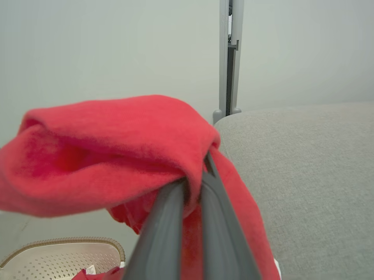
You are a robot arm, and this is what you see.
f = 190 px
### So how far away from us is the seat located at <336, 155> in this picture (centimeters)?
29.7

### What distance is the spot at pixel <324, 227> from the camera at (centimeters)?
21.0

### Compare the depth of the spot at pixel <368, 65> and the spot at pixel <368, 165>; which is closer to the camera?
spot at pixel <368, 165>

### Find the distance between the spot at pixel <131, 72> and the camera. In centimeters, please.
68.0

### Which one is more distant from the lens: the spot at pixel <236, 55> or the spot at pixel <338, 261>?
spot at pixel <236, 55>

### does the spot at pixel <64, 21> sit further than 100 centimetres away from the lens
no

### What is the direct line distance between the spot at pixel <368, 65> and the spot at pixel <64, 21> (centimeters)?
112.2

